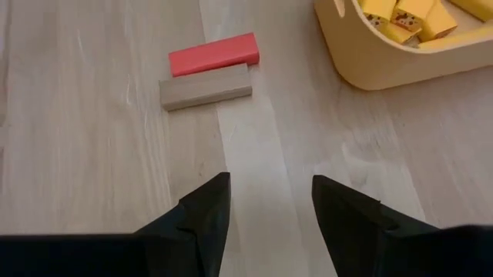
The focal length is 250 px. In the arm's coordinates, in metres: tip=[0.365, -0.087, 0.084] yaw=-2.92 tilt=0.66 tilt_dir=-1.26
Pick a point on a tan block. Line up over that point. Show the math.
Tan block: pixel (206, 87)
Going straight down, the gripper lands at: (268, 197)
Offset right in the picture ≈ -0.052 m
Offset up in the picture ≈ 0.090 m
Picture right, in the arm's axes = (cos(yaw), sin(yaw)) = (cos(-2.92), sin(-2.92)) = (-0.976, -0.220)
Picture up, in the arm's axes = (-sin(yaw), cos(yaw)) = (0.220, -0.976)
Move = offset right × picture right + offset up × picture up = -0.052 × (-0.976, -0.220) + 0.090 × (0.220, -0.976) = (0.071, -0.076) m
Goal = tip + move = (0.365, -0.087) + (0.071, -0.076) = (0.436, -0.163) m
Distance to move = √(0.071² + (-0.076)²) = 0.104 m
Lined up to begin with (within 0.02 m)? 0.104 ≥ 0.02, so no
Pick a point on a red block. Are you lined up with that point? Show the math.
Red block: pixel (213, 53)
Going straight down, the gripper lands at: (268, 197)
Offset right in the picture ≈ -0.046 m
Offset up in the picture ≈ 0.120 m
Picture right, in the arm's axes = (cos(yaw), sin(yaw)) = (cos(-2.92), sin(-2.92)) = (-0.976, -0.220)
Picture up, in the arm's axes = (-sin(yaw), cos(yaw)) = (0.220, -0.976)
Move = offset right × picture right + offset up × picture up = -0.046 × (-0.976, -0.220) + 0.120 × (0.220, -0.976) = (0.071, -0.107) m
Goal = tip + move = (0.365, -0.087) + (0.071, -0.107) = (0.436, -0.194) m
Distance to move = √(0.071² + (-0.107)²) = 0.128 m
Lined up (within 0.02 m)? 0.128 ≥ 0.02, so no
